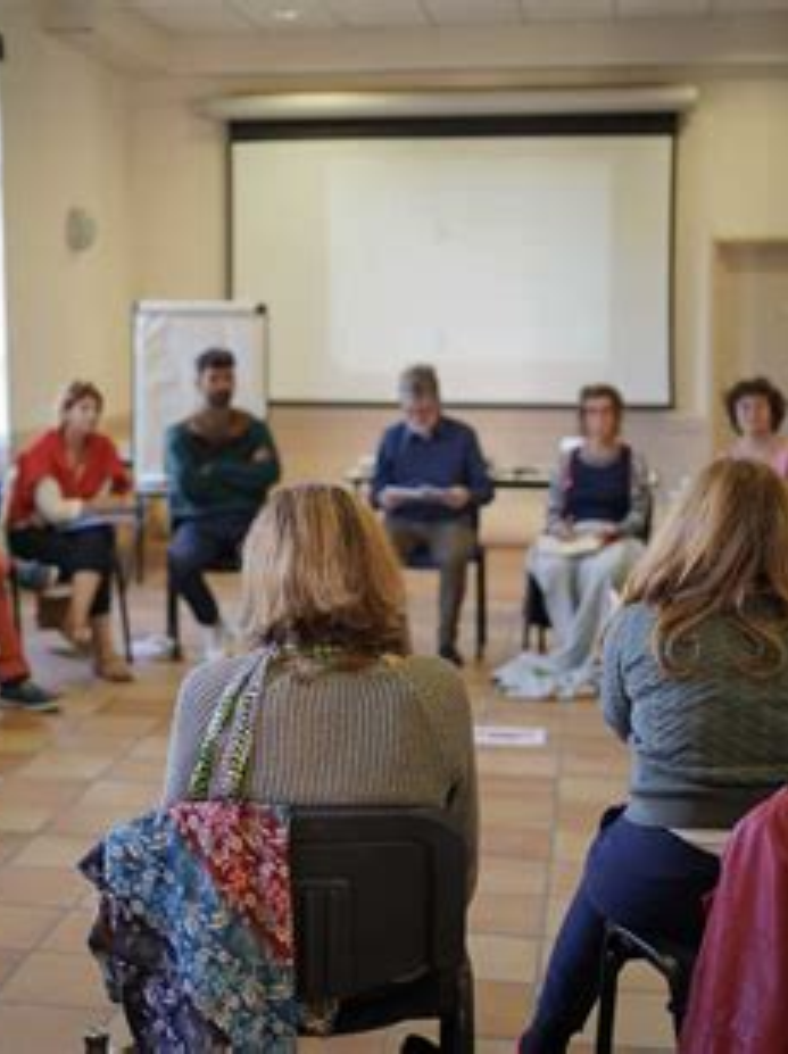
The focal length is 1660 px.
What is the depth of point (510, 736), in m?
5.391
